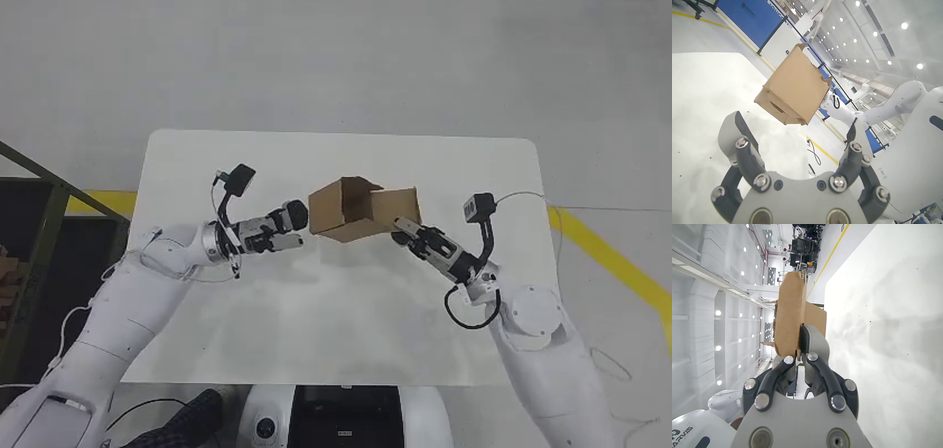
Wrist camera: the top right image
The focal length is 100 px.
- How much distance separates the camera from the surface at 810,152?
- 170.5 cm
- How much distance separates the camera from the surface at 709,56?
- 35.5 cm
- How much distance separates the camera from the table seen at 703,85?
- 27.3 cm
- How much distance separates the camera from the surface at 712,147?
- 20.7 cm
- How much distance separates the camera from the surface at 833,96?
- 39.9 cm
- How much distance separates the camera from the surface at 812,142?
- 196.8 cm
